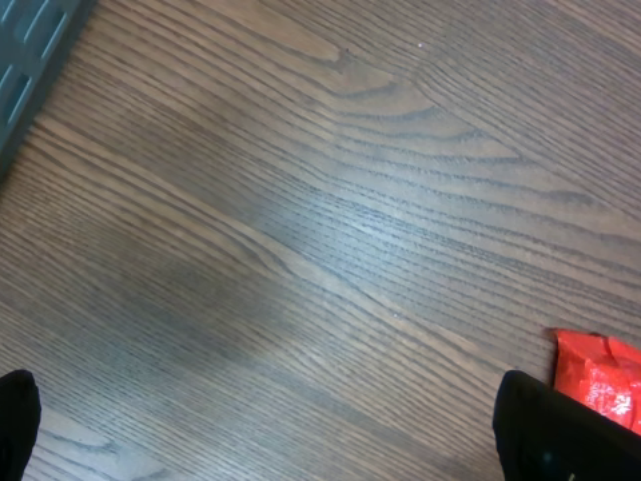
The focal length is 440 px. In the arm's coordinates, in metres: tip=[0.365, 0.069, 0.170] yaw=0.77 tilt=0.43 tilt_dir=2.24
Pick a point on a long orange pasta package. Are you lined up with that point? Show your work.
Long orange pasta package: at (628, 386)
Where the gripper would land: (246, 286)
Error right in the image ≈ 0.224 m
Error up in the image ≈ -0.054 m
Image right, in the arm's axes = (cos(yaw), sin(yaw)) = (cos(0.77), sin(0.77)) = (0.718, 0.696)
Image up, in the arm's axes = (-sin(yaw), cos(yaw)) = (-0.696, 0.718)
Move = error right × image right + error up × image up = 0.224 × (0.718, 0.696) + (-0.054) × (-0.696, 0.718) = (0.198, 0.117) m
Target = tip + move = (0.365, 0.069) + (0.198, 0.117) = (0.563, 0.186) m
Distance to move = √(0.198² + 0.117²) = 0.230 m
Lined up (within 0.02 m)? 0.230 ≥ 0.02, so no
